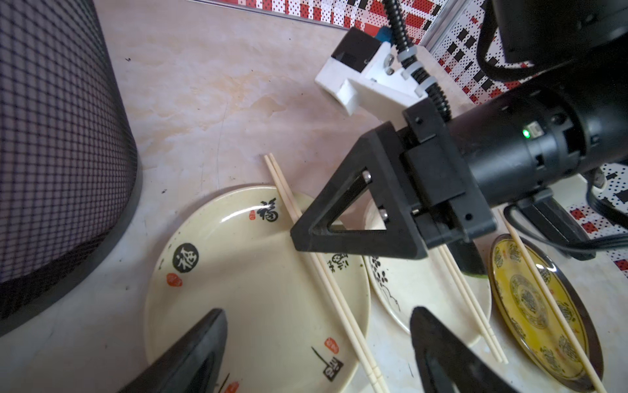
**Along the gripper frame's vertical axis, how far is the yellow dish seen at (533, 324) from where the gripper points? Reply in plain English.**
To bring the jaws onto the yellow dish seen at (533, 324) vertically in the wrist view, the gripper should travel 142 mm down.

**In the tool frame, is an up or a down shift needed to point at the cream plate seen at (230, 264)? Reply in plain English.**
For pointing at the cream plate seen at (230, 264), the required vertical shift in the gripper's frame is down.

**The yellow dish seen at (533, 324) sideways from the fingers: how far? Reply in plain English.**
Seen from the wrist camera, the yellow dish seen at (533, 324) is offset from the fingertips by 239 mm right.

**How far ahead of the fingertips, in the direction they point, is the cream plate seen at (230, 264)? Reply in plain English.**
The fingertips would draw even with the cream plate seen at (230, 264) after a forward move of 61 mm.

